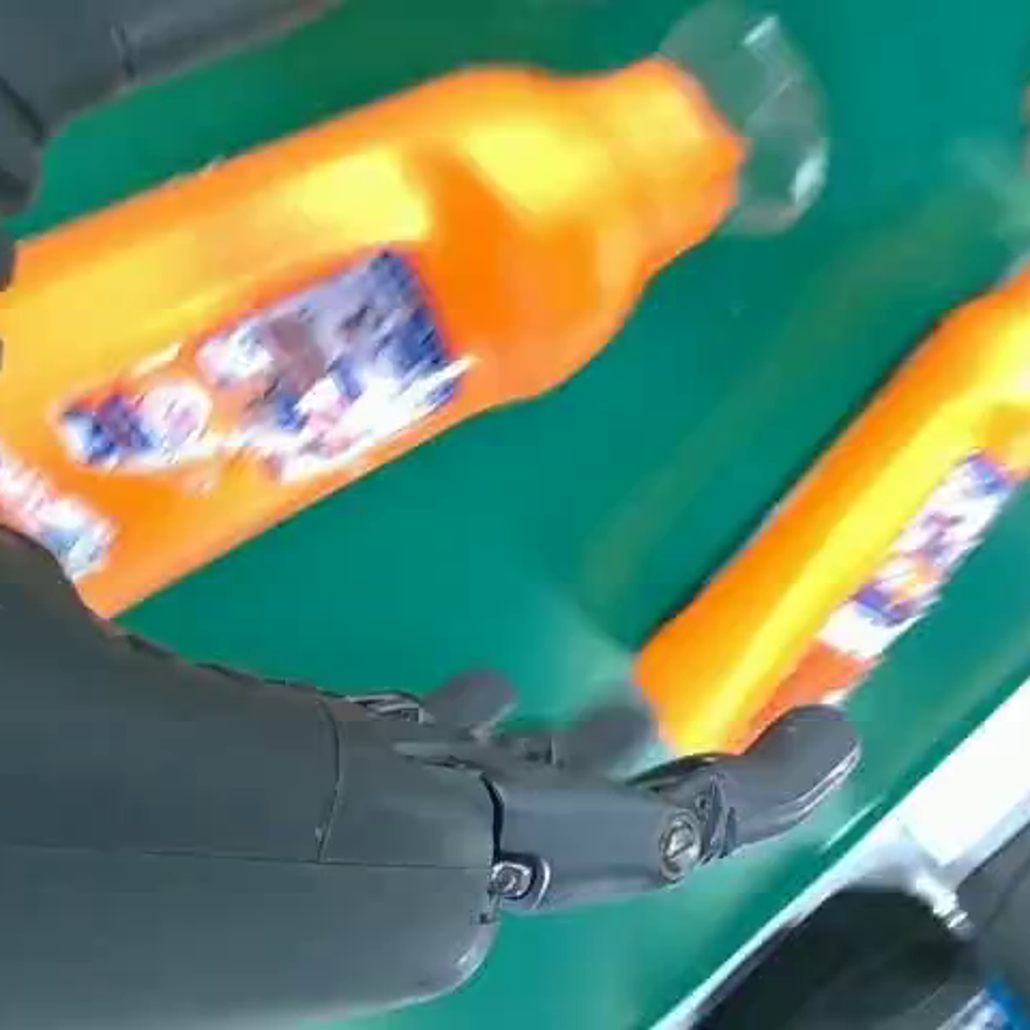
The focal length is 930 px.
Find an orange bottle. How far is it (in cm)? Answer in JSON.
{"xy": [988, 408], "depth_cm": 36.3}
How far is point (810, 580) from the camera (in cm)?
37.6
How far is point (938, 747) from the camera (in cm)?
69.9
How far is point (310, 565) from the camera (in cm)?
31.5
